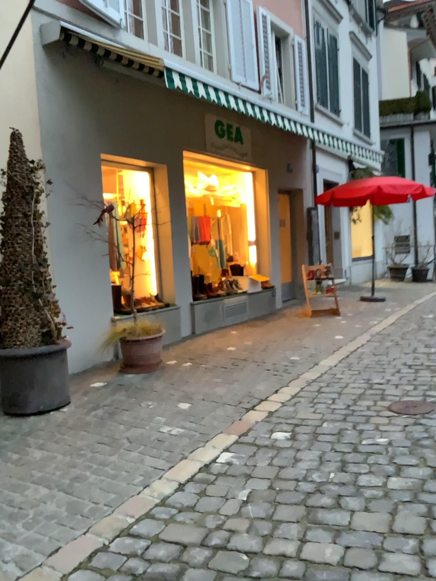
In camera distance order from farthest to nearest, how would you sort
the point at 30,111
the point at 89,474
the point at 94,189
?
the point at 94,189
the point at 30,111
the point at 89,474

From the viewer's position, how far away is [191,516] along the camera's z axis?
2406 millimetres

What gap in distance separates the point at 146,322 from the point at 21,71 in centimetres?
250

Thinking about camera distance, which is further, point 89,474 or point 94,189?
point 94,189

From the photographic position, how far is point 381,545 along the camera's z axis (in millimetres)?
2035

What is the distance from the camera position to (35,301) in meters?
3.90

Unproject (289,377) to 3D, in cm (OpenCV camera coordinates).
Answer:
(63, 77, 447)

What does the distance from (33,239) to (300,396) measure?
95.6 inches

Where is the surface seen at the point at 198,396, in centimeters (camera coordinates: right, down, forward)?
(-15, 85, 408)

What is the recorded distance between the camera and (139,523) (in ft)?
7.83

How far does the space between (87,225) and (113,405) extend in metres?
1.82

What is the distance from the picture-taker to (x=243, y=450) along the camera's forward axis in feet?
10.1

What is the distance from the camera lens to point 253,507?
7.99 ft

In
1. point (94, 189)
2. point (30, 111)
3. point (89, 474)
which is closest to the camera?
point (89, 474)

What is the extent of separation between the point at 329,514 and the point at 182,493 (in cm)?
77

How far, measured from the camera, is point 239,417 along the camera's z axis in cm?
363

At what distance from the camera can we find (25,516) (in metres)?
2.48

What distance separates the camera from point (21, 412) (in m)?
3.84

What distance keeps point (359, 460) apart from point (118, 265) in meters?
2.89

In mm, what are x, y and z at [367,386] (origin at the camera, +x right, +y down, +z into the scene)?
(1204, 775, 4069)

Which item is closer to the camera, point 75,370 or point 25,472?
point 25,472

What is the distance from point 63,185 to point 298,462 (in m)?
3.29

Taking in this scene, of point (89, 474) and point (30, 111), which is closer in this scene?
point (89, 474)
